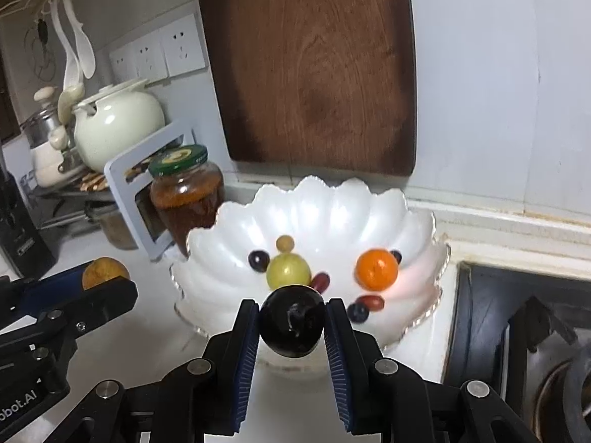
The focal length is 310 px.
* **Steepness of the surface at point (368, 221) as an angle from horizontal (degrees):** 51°
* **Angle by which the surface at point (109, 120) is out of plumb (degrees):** 11°
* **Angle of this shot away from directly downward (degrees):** 57°
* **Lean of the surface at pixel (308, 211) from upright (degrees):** 40°
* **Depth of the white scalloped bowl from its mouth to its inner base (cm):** 6.1 centimeters
